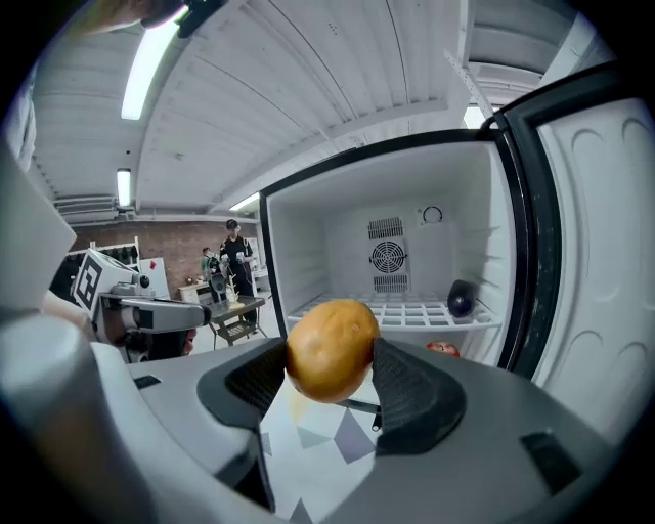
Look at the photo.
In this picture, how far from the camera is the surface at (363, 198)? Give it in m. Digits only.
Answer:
0.321
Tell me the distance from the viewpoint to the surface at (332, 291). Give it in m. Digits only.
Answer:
0.452
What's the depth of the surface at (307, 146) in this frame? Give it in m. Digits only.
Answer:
2.066
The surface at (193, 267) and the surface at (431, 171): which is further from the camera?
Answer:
surface at (193, 267)
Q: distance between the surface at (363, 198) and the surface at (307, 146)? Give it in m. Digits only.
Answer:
2.433
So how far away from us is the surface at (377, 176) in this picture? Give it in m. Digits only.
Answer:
0.225
